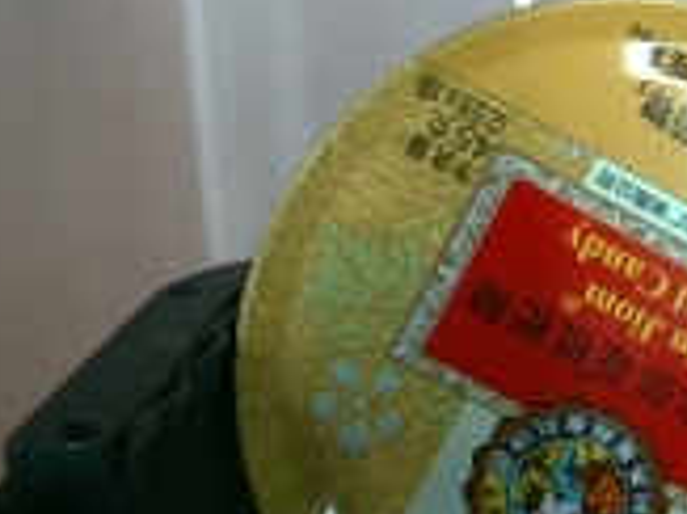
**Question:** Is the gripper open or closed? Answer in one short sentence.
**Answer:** I can't tell, because not enough of the gripper is in view.

**Question:** What's the camera's distance to the candy tin seen at x=621, y=385 in mm? Roughly is fine. Return JSON.
**Answer:** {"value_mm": 77}

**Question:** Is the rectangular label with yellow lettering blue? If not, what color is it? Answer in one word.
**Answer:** Red

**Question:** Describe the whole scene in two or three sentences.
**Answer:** A round, gold-colored tin with leaf and flower patterns fills much of the right side, and its printed text appears tilted and mostly upside down. A dark, blocky object sits behind its left edge at the lower left. The background is a blurry mix of pale gray and brownish pink.

**Question:** Please determine how far apart the point at x=524, y=107 and the candy tin seen at x=621, y=385 are. (Unit: mm) Roughly is fine. Return JSON.
**Answer:** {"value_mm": 25}

**Question:** Of the point at x=145, y=145 and the point at x=491, y=490, which lies nearer to the camera? Return JSON.
**Answer:** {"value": "point at x=491, y=490"}

